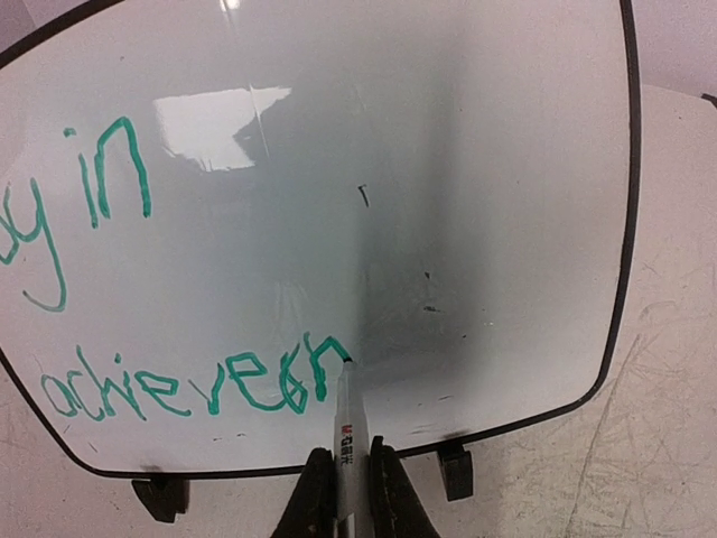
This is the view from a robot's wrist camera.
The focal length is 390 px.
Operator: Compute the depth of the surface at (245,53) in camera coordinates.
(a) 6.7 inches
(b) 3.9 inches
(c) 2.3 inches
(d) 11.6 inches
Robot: (b)
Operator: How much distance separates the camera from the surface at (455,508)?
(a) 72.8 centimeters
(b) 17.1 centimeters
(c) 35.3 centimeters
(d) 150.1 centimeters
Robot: (b)
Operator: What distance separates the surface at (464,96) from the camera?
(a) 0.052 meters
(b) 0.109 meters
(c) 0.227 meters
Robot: (b)
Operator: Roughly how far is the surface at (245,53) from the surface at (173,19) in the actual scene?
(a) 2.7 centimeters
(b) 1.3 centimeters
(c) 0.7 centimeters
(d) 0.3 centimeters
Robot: (a)
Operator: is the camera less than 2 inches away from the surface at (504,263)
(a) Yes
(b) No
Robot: (b)
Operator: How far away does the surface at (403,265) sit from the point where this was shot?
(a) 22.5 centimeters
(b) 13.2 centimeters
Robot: (b)
